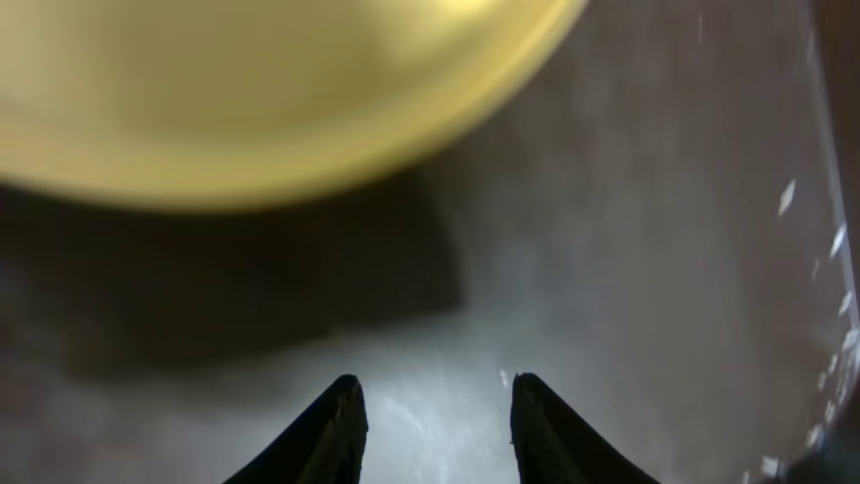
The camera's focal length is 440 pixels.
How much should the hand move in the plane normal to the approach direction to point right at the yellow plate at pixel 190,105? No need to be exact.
You'd move 5 cm to the left and 6 cm up.
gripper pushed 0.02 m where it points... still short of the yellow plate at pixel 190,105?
yes
